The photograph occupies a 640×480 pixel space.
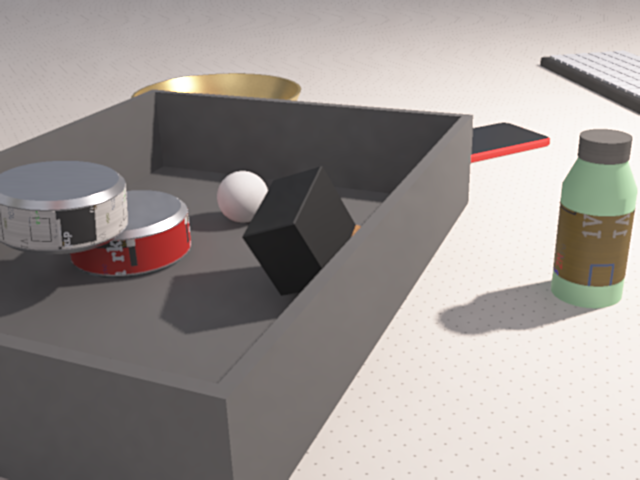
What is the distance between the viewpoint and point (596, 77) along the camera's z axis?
0.974 meters

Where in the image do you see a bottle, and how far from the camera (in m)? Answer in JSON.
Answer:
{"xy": [595, 221], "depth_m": 0.459}

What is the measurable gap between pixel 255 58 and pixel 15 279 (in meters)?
0.759

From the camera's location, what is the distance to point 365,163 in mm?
661

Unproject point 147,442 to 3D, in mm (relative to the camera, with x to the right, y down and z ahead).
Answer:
(-68, 80, 308)

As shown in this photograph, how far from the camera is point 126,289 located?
0.516 m

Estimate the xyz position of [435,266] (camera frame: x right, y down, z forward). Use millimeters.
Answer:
(80, 18, 541)

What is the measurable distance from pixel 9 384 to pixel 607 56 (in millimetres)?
969

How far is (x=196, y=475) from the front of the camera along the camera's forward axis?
0.304m

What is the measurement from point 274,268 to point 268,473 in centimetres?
17.5

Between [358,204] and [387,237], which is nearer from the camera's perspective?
[387,237]

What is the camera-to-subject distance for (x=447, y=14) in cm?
156.9

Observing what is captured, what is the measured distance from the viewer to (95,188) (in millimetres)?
489

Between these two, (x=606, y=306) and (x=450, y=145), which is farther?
(x=450, y=145)

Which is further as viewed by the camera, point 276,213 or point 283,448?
point 276,213

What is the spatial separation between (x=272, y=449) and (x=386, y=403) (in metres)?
0.090

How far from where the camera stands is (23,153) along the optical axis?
0.574 metres

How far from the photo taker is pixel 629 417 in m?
0.384
